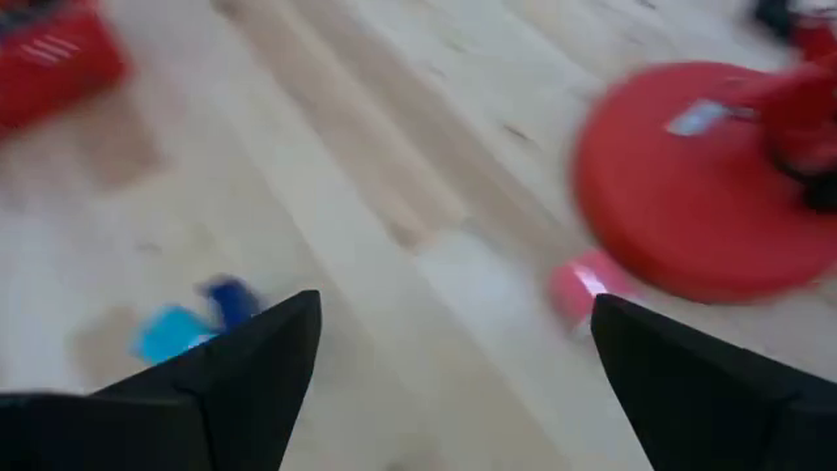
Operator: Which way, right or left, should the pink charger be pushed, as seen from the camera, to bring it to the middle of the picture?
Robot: left
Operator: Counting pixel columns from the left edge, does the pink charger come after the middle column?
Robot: yes
